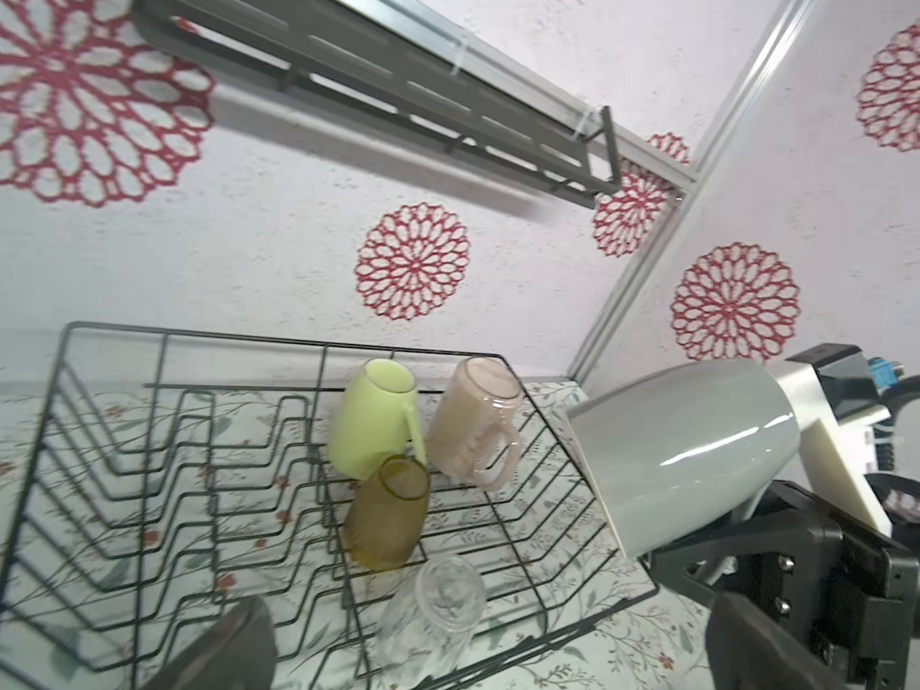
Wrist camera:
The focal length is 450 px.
Suppose someone pokes the grey mug @ (681, 453) so it slides left in the picture; does it go away from the centre or toward the centre of the frame? toward the centre
The gripper is over the pink mug @ (475, 418) and must go to the grey mug @ (681, 453). Which way across the image should it move, left or right? right
From the camera's view, does the yellow-green mug @ (374, 418) add to the count of things on the gripper's left side? yes
